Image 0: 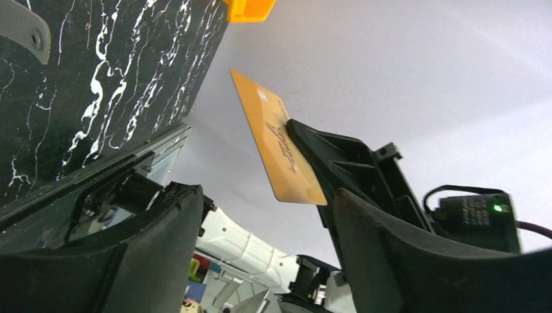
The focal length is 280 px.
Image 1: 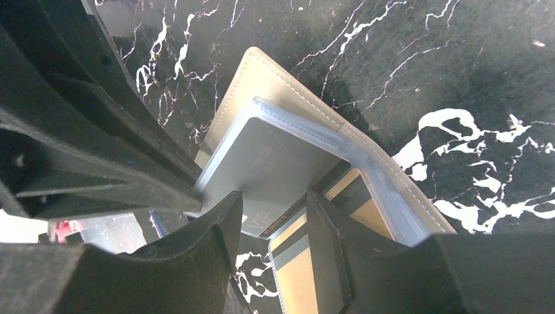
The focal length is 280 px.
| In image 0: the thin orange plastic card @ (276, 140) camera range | 17.4cm |
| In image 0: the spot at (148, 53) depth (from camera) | 33.9cm |
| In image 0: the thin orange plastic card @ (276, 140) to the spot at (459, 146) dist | 66.2cm |
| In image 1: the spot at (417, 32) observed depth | 11.4cm |
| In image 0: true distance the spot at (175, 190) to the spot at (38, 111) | 25.0cm |
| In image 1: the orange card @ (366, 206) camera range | 12.2cm |
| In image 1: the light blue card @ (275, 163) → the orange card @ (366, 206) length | 4.5cm |
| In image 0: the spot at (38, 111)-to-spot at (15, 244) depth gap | 6.3cm |
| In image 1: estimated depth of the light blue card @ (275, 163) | 13.4cm |
